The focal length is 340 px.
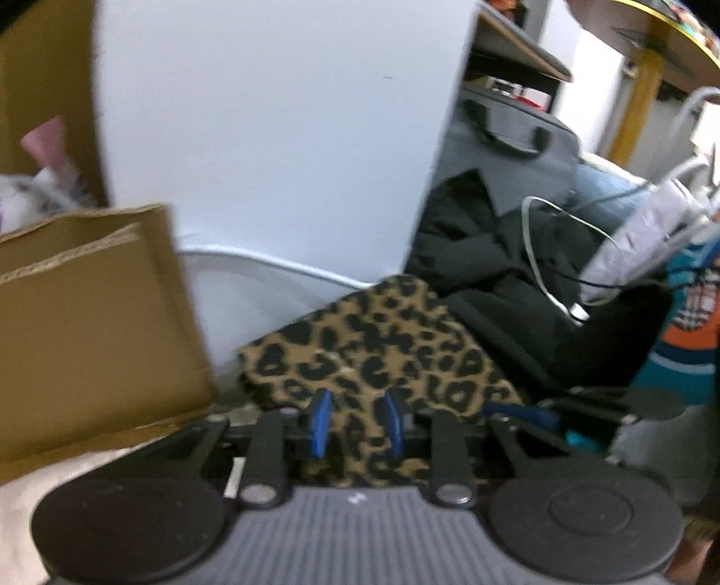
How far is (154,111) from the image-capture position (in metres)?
0.132

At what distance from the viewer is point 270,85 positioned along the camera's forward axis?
0.524 feet

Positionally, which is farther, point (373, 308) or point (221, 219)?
point (373, 308)

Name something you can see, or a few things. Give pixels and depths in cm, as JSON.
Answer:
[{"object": "brown cardboard box", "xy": [90, 323], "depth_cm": 17.2}, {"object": "big white panel", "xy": [279, 134], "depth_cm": 18.7}]

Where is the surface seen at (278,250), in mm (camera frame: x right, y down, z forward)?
(-61, -53, 249)

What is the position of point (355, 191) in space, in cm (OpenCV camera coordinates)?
(-0.3, -10.3, 25.5)

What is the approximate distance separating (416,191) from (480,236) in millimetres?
143

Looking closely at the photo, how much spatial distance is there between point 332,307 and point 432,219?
25.6 centimetres

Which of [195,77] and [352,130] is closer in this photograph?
[195,77]

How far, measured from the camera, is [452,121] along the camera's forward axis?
45.0 cm

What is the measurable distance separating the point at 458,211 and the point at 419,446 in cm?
46.8

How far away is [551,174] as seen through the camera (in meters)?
0.529

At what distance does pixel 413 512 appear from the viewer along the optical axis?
2.17 inches

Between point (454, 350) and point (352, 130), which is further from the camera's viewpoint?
point (454, 350)

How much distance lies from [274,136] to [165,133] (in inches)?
2.75

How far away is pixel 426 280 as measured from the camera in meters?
0.372

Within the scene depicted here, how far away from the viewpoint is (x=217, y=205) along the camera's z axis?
0.196 m

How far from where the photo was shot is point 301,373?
0.772 ft
